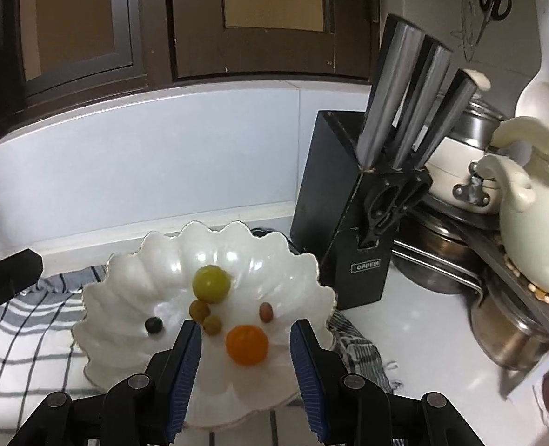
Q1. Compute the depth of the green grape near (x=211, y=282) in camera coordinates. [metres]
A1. 0.337 metres

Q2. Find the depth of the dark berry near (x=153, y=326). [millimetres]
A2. 301 millimetres

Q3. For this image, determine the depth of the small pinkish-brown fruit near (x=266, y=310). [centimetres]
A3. 32.9 centimetres

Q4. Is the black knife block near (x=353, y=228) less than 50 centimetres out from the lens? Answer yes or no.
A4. yes

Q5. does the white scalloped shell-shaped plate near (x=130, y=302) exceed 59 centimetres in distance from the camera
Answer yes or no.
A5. no

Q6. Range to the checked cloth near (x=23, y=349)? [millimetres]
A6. 252 millimetres

